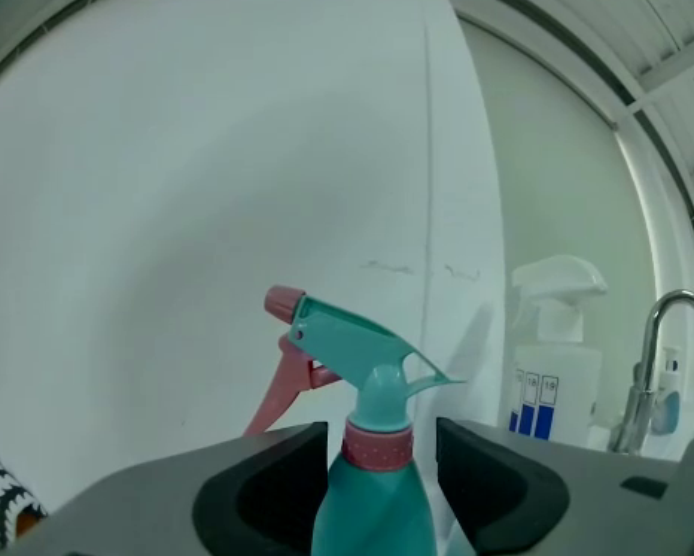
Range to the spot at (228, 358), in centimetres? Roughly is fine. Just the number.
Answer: 16
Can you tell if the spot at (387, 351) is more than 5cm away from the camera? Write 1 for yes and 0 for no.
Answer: 1
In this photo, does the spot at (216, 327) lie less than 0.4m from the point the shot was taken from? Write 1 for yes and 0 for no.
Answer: 1
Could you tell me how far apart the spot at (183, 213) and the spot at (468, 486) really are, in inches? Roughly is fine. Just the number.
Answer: 11
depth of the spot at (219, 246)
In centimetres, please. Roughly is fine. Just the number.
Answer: 19
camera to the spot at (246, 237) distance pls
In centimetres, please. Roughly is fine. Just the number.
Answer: 19
